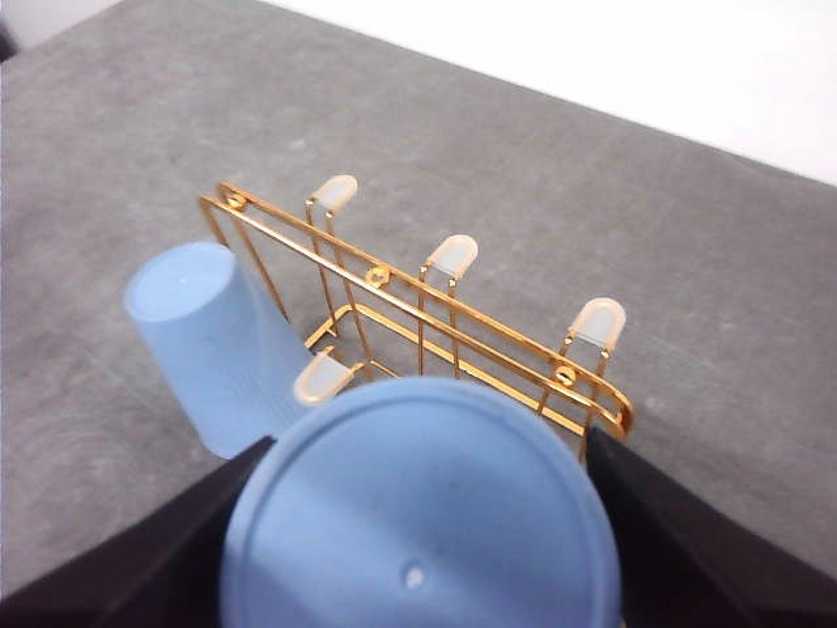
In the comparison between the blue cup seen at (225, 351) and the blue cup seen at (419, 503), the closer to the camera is the blue cup seen at (419, 503).
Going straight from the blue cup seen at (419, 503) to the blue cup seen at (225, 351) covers 22.9 centimeters.
